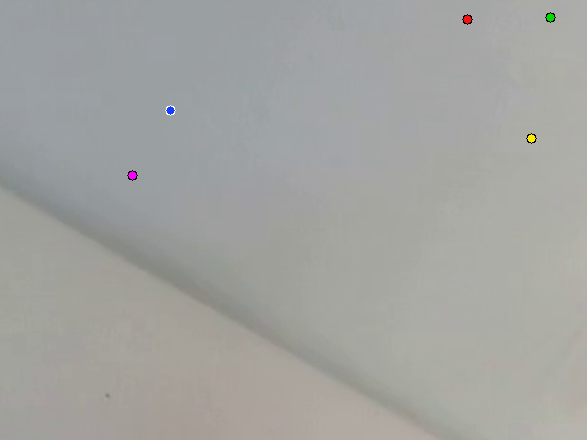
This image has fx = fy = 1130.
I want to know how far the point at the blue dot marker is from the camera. 30.0 inches
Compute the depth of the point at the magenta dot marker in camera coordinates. 30.8 inches
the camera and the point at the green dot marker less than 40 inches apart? yes
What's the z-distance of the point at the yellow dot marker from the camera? 29.3 inches
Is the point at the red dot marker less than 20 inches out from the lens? no
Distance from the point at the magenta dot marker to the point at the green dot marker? 11.2 inches
